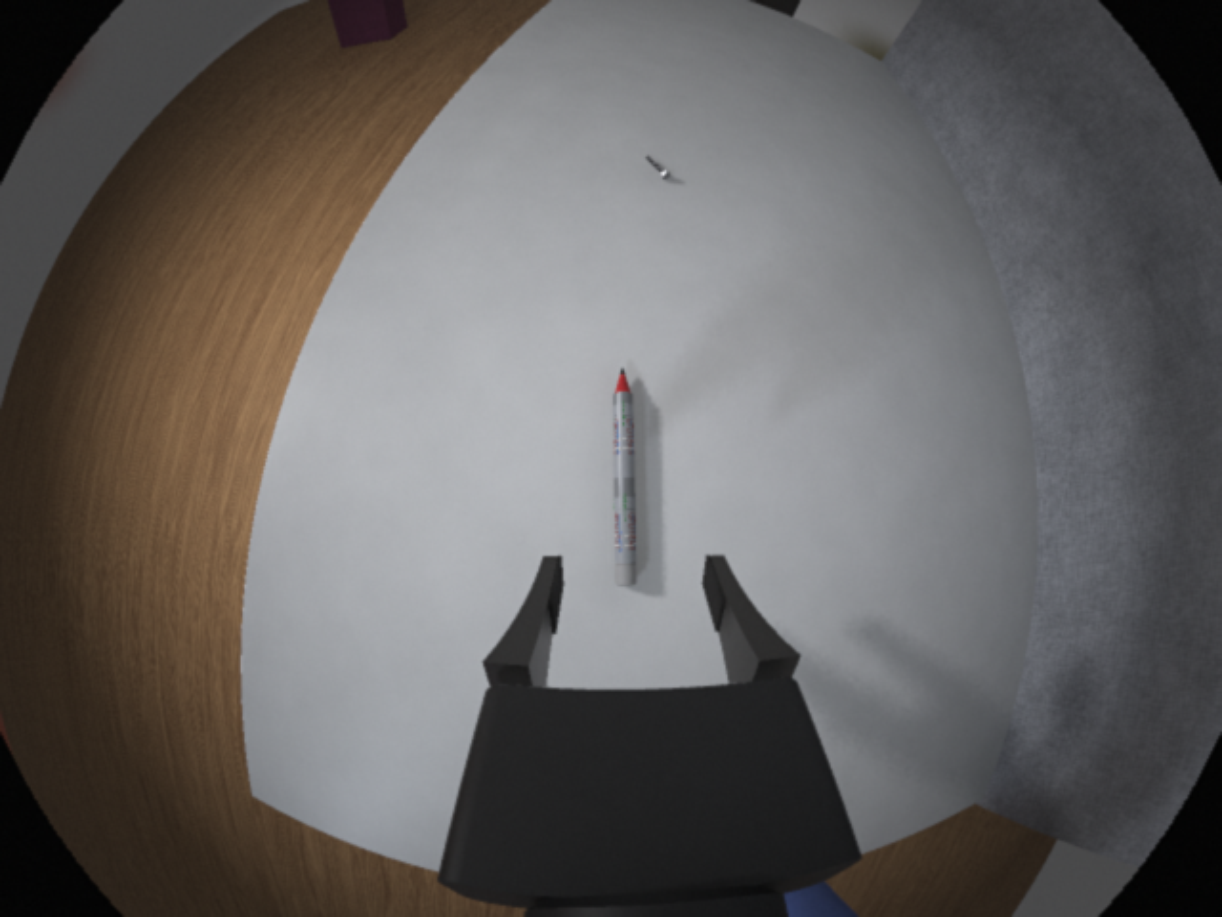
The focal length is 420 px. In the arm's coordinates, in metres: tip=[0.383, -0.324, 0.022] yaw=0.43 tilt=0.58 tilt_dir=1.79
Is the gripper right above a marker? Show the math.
Marker: at (625, 484)
Going straight down, the gripper lands at: (612, 562)
Error right in the image ≈ 0.006 m
Error up in the image ≈ 0.048 m
Image right, in the arm's axes = (cos(yaw), sin(yaw)) = (cos(0.43), sin(0.43)) = (0.909, 0.417)
Image up, in the arm's axes = (-sin(yaw), cos(yaw)) = (-0.417, 0.909)
Move = error right × image right + error up × image up = 0.006 × (0.909, 0.417) + 0.048 × (-0.417, 0.909) = (-0.015, 0.046) m
Target = tip + move = (0.383, -0.324) + (-0.015, 0.046) = (0.368, -0.278) m
Distance to move = √((-0.015)² + 0.046²) = 0.048 m
Lined up (within 0.02 m)? 0.048 ≥ 0.02, so no
